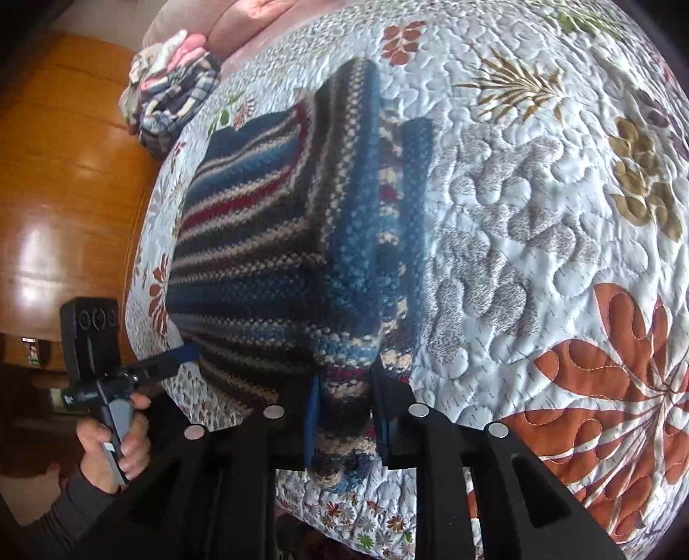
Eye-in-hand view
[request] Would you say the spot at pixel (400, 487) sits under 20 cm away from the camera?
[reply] Yes.
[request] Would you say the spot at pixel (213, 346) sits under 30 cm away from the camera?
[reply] Yes.
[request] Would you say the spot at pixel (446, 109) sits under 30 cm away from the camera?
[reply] Yes.
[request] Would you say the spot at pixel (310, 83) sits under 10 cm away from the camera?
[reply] No.
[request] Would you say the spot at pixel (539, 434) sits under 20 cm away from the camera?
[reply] Yes.
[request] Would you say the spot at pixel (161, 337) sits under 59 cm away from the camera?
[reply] Yes.
